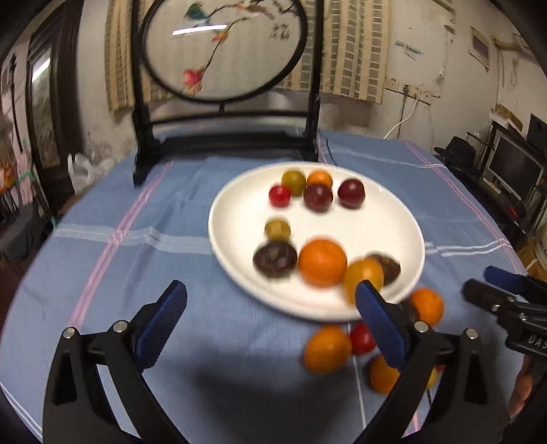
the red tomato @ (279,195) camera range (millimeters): 270
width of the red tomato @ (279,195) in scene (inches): 1.1
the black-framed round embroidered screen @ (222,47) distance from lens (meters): 0.258
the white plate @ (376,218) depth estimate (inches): 10.7
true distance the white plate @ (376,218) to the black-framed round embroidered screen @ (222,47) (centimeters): 37.6
